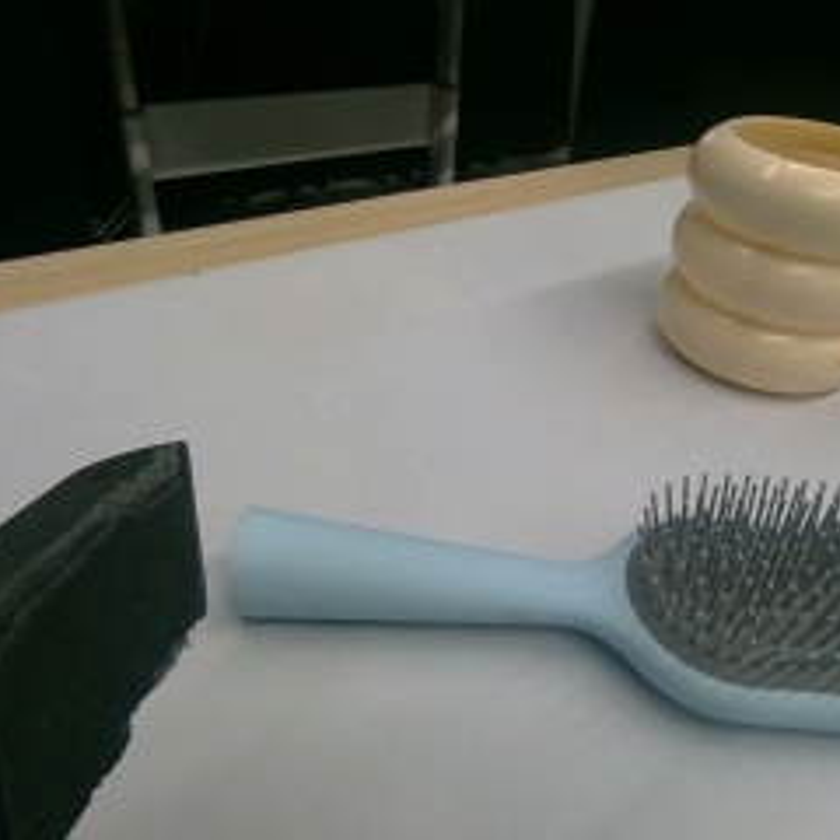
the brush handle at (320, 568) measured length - 9.9 cm
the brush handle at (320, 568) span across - 2.3 cm
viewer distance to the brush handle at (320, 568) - 20.7 cm
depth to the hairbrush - 20.6 cm
